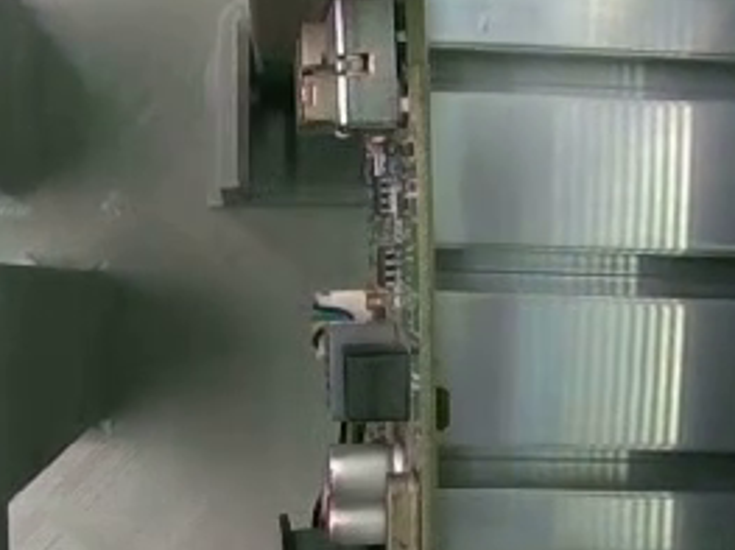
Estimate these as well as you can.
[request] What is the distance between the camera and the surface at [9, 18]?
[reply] About 19.4 cm.
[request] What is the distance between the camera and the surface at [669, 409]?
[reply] About 22.6 cm.
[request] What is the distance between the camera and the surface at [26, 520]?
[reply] About 20.8 cm.
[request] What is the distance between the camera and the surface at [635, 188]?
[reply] About 22.6 cm.
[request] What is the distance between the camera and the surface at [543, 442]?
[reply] About 22.4 cm.
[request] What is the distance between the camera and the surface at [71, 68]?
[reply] About 21.0 cm.
